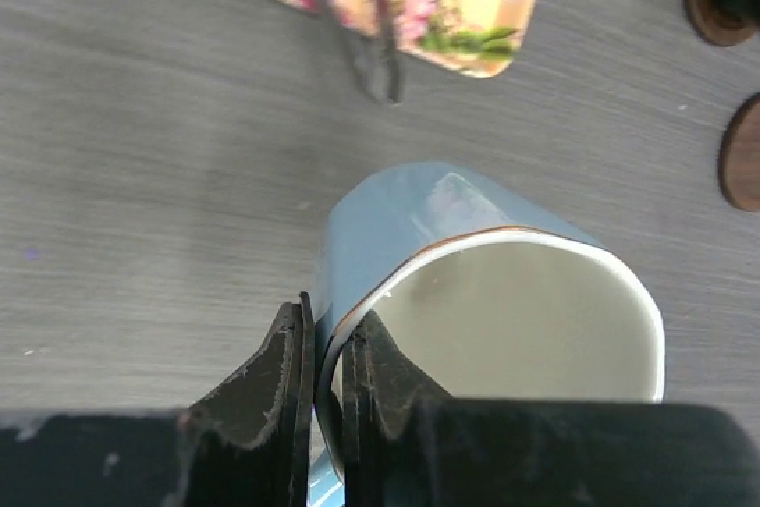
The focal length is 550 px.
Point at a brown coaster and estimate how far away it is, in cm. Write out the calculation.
Position in the image: (755, 142)
Opposite edges: (753, 98), (753, 211)
Span in the image = 211 - 98 = 113 px
Actual span ≈ 8.7 cm
Distance = focal length * actual span / span in the image = 550 * 8.7 / 113 = 42.3 cm
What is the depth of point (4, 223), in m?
0.24
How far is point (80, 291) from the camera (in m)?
0.26
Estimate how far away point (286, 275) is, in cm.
29.5
